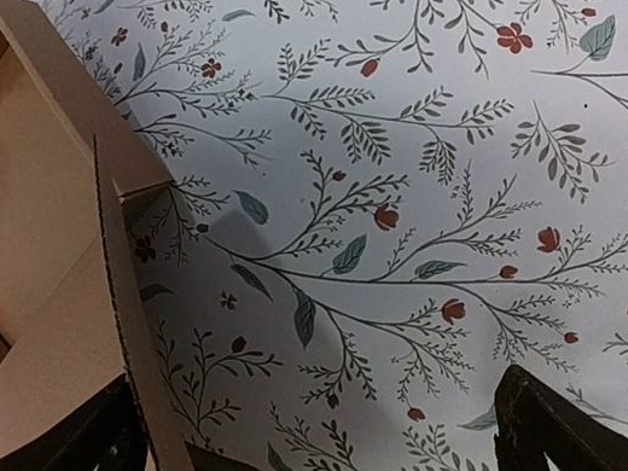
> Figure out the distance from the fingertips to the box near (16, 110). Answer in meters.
0.289 meters
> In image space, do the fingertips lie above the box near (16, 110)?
no
